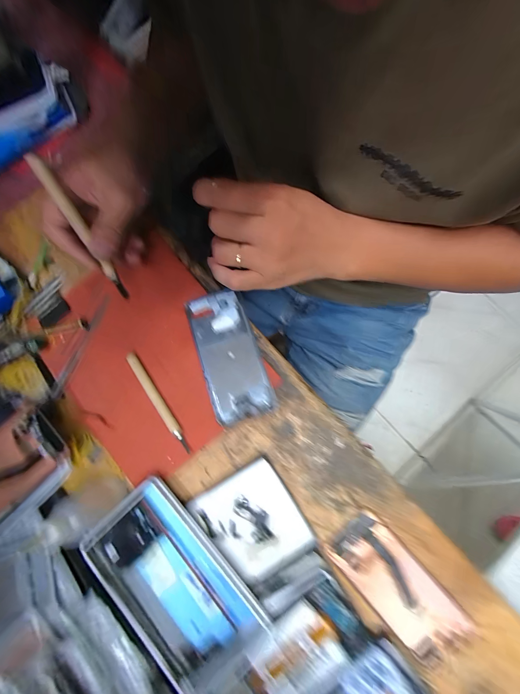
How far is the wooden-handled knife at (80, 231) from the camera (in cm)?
24.0
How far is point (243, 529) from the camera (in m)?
0.275
